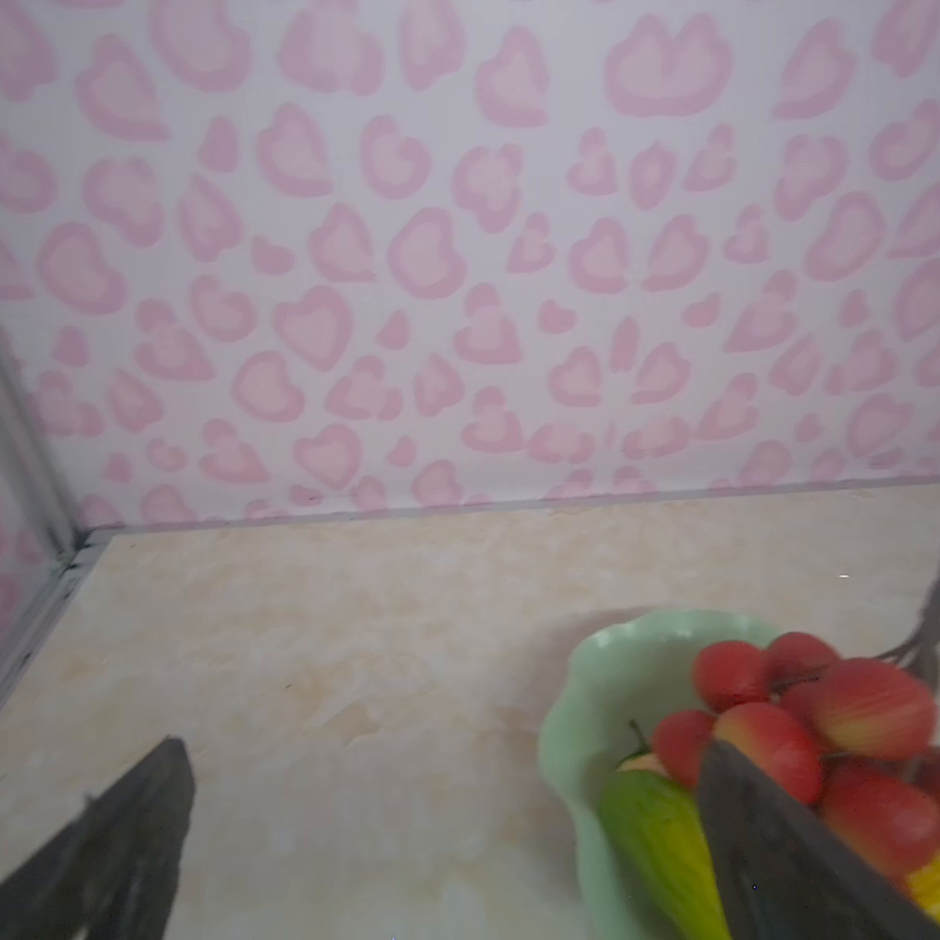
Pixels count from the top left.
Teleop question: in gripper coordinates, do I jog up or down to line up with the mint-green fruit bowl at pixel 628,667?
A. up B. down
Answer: B
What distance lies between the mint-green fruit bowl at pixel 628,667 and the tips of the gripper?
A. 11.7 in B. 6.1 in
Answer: A
